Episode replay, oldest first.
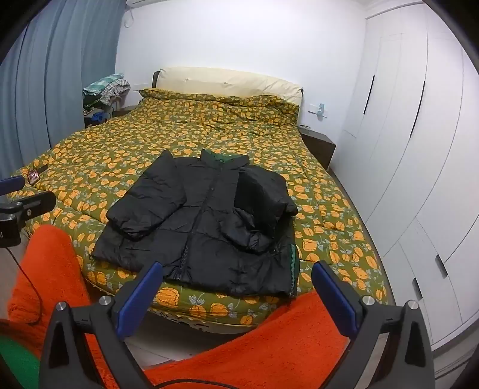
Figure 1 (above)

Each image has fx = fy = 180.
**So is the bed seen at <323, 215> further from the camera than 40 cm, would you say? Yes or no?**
Yes.

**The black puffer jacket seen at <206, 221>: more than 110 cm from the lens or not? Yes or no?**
No.

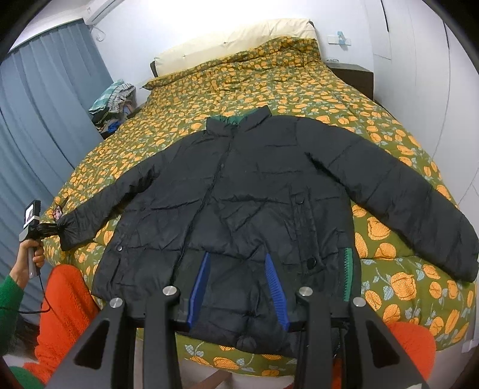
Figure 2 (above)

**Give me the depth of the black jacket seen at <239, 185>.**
About 36.0 cm.

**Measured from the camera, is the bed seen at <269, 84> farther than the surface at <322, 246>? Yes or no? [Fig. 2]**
Yes.

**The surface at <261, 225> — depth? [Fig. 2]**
About 28.7 cm.

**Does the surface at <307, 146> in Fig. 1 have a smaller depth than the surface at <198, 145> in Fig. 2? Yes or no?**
No.

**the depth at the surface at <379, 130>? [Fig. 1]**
About 116.7 cm.

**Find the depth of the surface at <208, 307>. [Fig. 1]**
About 32.7 cm.

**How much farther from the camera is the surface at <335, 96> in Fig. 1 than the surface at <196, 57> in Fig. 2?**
37.2 cm.

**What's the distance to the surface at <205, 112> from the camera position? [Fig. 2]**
About 80.0 cm.

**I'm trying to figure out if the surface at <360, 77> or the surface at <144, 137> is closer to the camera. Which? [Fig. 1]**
The surface at <144, 137>.

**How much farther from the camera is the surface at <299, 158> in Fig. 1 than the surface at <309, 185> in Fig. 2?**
71.9 cm.

